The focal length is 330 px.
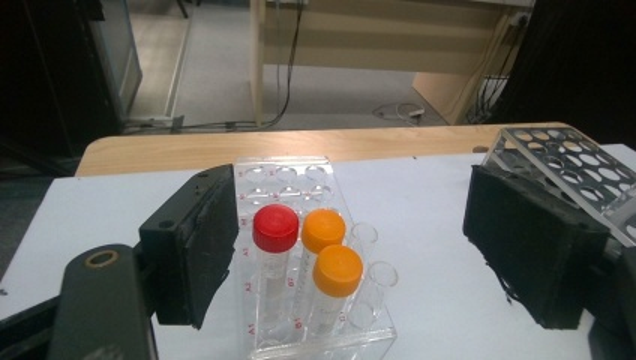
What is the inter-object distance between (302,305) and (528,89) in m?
1.509

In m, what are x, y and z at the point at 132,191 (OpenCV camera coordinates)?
(-0.182, 0.011, 0.319)

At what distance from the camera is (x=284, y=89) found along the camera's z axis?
6.391 ft

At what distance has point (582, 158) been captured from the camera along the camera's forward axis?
338 millimetres

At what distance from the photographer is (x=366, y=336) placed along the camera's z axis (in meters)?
0.168

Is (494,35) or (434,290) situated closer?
(434,290)

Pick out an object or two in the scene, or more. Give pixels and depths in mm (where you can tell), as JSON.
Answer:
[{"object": "red-capped tube", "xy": [275, 227], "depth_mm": 146}, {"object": "clear plastic rack", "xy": [300, 186]}]

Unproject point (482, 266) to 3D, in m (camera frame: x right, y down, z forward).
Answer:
(0.155, 0.081, 0.306)

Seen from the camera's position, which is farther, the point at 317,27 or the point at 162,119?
the point at 162,119

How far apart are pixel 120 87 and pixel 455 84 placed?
1699mm

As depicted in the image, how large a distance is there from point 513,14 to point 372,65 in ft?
2.269

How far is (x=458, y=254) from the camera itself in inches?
12.30

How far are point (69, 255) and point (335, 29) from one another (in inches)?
54.78

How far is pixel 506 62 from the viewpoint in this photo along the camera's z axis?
1.671 meters

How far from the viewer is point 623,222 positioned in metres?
0.265

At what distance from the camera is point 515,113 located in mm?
1385

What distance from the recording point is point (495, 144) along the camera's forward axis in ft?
1.237

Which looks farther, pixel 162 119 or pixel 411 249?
pixel 162 119
